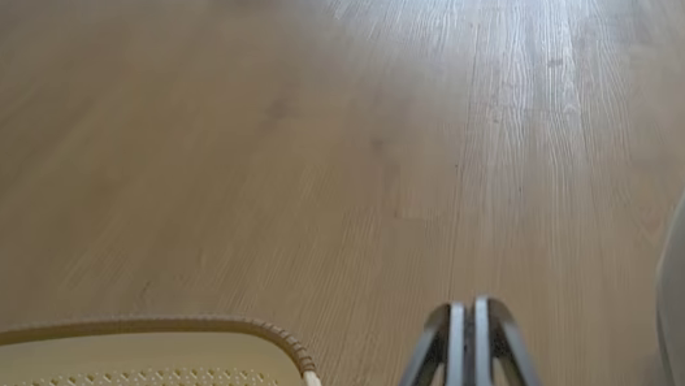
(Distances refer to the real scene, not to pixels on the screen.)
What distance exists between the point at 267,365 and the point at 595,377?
33.6 cm

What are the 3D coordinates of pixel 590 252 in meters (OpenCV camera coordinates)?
(0.297, 0.072, 0.737)

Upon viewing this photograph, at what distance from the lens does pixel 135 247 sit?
0.787 m

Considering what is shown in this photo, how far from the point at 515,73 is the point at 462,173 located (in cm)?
31.0

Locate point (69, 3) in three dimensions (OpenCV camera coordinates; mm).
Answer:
(-498, -351, 1299)

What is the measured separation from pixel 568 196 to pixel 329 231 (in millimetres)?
317

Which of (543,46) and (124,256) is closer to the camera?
(124,256)

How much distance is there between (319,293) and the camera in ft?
2.338

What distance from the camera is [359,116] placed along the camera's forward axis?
0.987 m

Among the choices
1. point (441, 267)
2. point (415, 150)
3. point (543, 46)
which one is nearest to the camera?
point (441, 267)

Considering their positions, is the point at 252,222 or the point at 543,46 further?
the point at 543,46

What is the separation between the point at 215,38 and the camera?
1.189 metres

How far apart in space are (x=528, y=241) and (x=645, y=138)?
31.8 cm

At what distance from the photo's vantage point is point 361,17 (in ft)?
4.102

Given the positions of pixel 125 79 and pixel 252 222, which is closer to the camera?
pixel 252 222

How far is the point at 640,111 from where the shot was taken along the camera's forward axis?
97.8 cm

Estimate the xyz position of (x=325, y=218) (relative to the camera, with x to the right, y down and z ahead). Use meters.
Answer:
(-0.020, 0.032, 0.807)

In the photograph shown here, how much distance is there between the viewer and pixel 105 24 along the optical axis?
1.230 m

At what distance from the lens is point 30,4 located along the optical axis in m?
1.299

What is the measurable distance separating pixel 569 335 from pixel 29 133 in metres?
0.776

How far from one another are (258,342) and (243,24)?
34.59 inches

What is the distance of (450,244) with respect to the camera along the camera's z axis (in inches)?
29.95

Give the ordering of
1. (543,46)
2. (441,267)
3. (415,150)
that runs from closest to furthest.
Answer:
(441,267) < (415,150) < (543,46)
